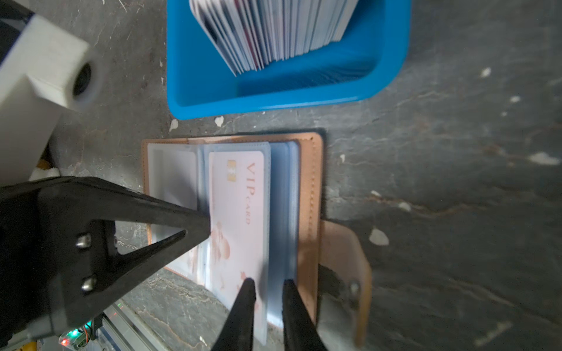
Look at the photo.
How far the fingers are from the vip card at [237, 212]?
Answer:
4.1 cm.
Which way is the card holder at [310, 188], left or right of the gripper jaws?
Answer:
Right.
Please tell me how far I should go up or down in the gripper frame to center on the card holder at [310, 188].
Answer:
Up by 3.7 cm.
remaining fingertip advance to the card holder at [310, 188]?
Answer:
2.6 cm.
